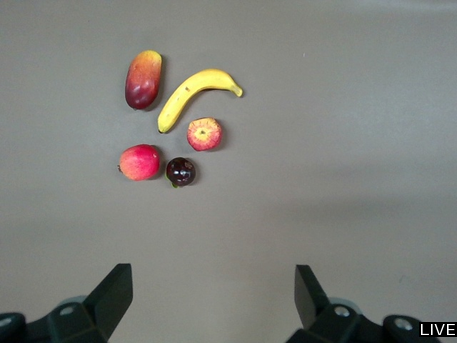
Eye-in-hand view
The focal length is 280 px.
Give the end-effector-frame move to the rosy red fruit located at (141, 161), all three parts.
0.169 meters to the left / 0.053 meters up / 0.390 meters forward
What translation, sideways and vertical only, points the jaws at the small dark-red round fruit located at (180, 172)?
0.092 meters to the left / 0.032 meters up
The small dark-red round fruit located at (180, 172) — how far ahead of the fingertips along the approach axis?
0.397 meters
